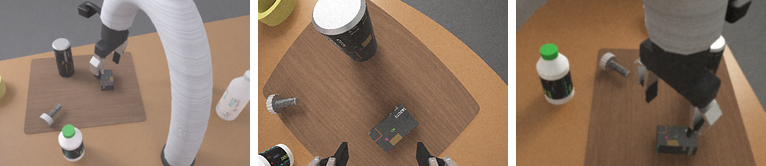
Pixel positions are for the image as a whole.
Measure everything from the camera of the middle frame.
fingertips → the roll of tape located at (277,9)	32.5 cm
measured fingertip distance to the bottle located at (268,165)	20.9 cm
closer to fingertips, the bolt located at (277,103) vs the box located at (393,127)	The box
